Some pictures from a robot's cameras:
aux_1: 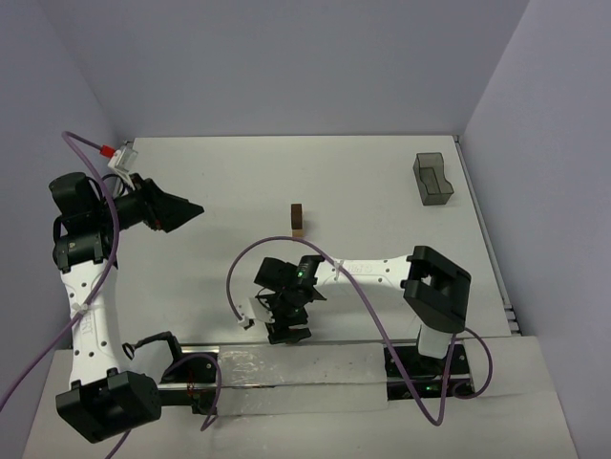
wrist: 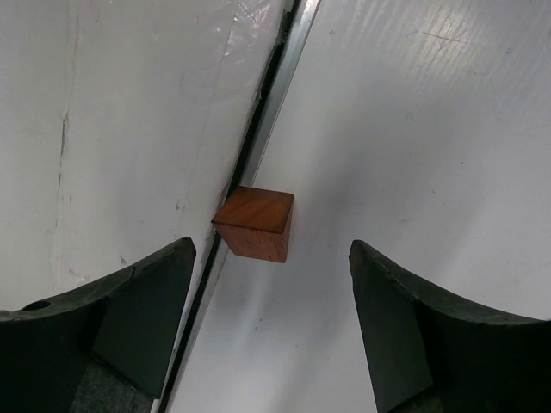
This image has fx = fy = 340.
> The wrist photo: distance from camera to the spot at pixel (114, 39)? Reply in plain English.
From where the picture was taken, the spot at pixel (114, 39) is about 15.1 centimeters away.
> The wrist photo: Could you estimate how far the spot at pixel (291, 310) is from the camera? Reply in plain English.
Seen from the camera, the spot at pixel (291, 310) lies at a depth of 20.2 centimeters.
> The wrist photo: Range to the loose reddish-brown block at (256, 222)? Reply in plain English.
The loose reddish-brown block at (256, 222) sits 13.9 centimeters from the camera.
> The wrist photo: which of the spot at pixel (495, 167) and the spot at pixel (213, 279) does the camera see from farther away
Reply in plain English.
For the spot at pixel (495, 167) versus the spot at pixel (213, 279), the deeper object is the spot at pixel (213, 279).
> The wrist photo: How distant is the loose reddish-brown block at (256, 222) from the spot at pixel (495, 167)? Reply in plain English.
Taking depth into account, the spot at pixel (495, 167) and the loose reddish-brown block at (256, 222) are 11.0 centimeters apart.
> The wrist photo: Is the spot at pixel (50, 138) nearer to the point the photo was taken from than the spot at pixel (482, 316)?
No.
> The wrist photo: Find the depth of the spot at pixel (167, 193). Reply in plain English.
Along the camera's viewing axis, the spot at pixel (167, 193) is 17.7 centimeters out.
